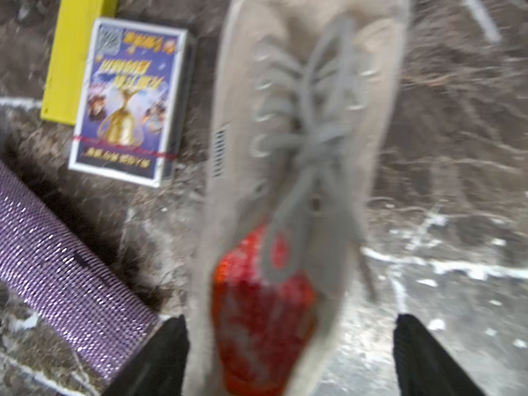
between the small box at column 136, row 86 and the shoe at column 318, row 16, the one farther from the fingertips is the small box.
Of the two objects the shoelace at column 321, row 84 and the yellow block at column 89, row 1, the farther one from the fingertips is the yellow block.
